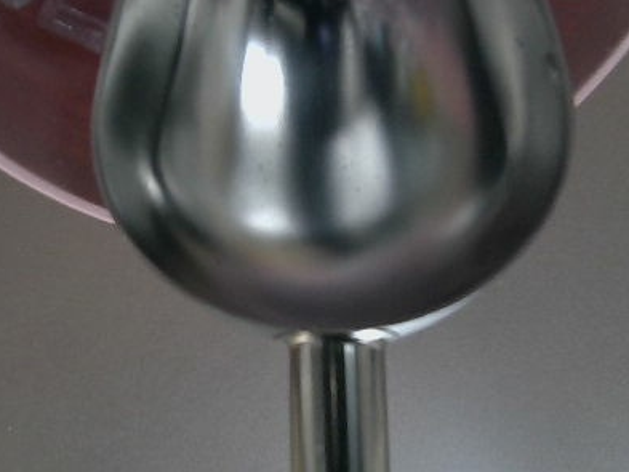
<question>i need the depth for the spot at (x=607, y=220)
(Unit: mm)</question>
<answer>330 mm</answer>
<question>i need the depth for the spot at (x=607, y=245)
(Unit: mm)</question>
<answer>337 mm</answer>
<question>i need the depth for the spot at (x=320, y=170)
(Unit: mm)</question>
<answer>132 mm</answer>
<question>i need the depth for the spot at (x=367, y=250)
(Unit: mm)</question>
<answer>129 mm</answer>
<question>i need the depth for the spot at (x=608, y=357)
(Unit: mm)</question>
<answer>367 mm</answer>
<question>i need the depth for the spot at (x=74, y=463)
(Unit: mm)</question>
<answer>317 mm</answer>
